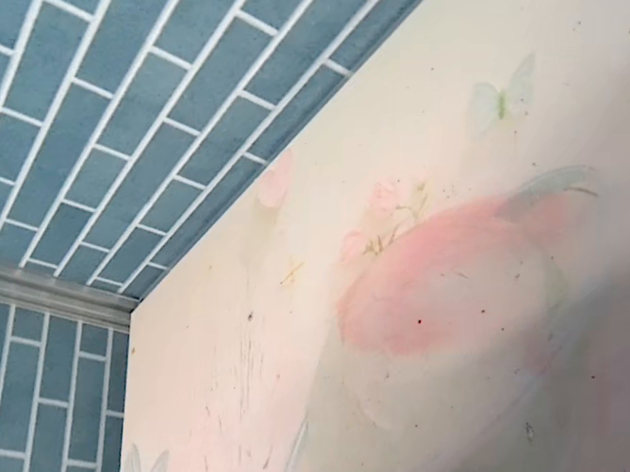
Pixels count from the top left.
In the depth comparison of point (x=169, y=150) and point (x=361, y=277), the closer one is point (x=361, y=277).
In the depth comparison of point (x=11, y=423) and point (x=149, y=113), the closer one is point (x=149, y=113).
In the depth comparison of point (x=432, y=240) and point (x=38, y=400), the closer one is point (x=432, y=240).
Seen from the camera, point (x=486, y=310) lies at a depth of 331 mm.
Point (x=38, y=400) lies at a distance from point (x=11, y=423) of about 39 mm.
